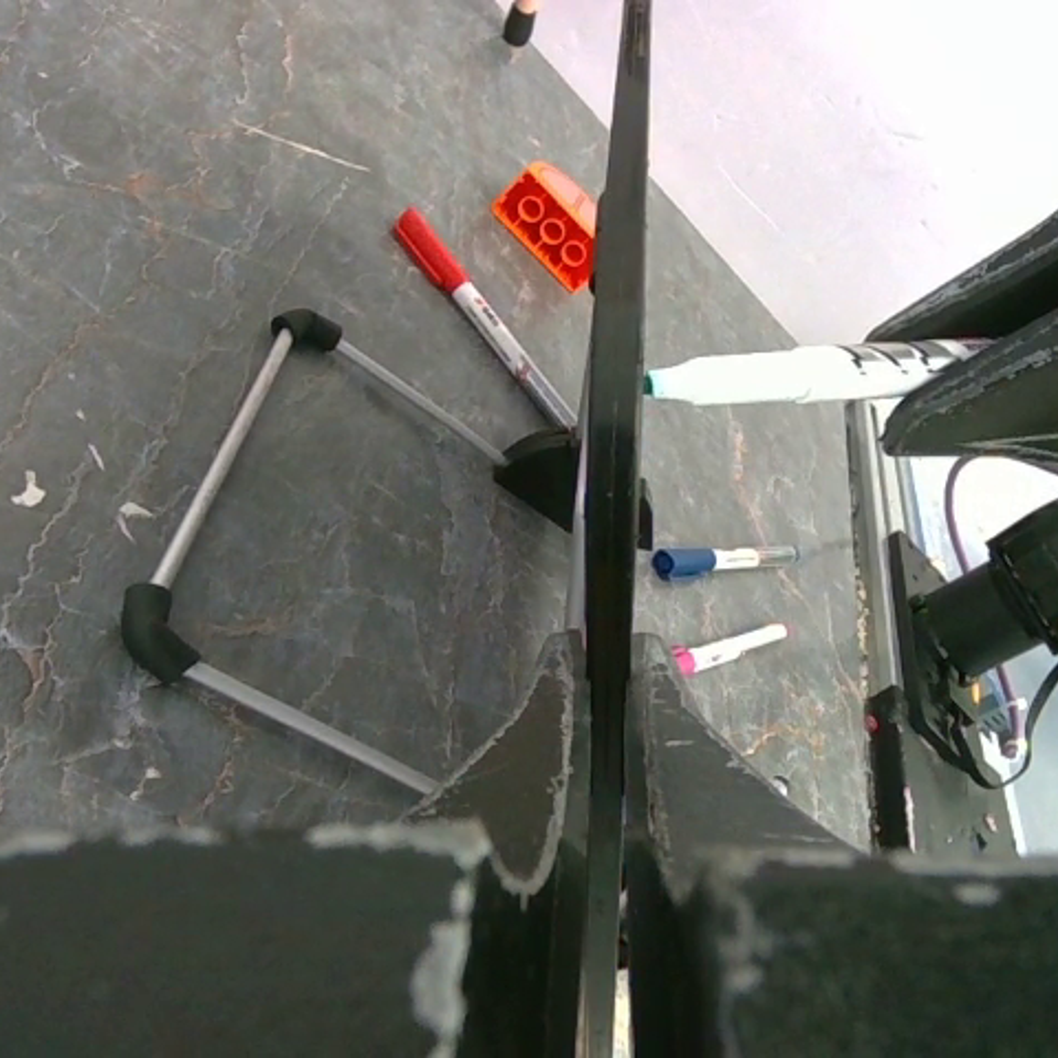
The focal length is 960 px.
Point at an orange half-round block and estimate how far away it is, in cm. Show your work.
Pixel: (543, 208)
Edges: (532, 251), (588, 195)
Size in pixels = √((588 − 532)² + (251 − 195)²) = 79 px
Physical size ≈ 4.3 cm
Depth = focal length × physical size / size in pixels = 960 × 4.3 / 79 = 52.3 cm
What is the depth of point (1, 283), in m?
0.256
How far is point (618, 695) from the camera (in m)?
0.118
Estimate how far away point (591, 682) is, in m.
0.124
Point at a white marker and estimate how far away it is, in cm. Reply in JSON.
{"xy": [814, 373], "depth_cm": 16.7}
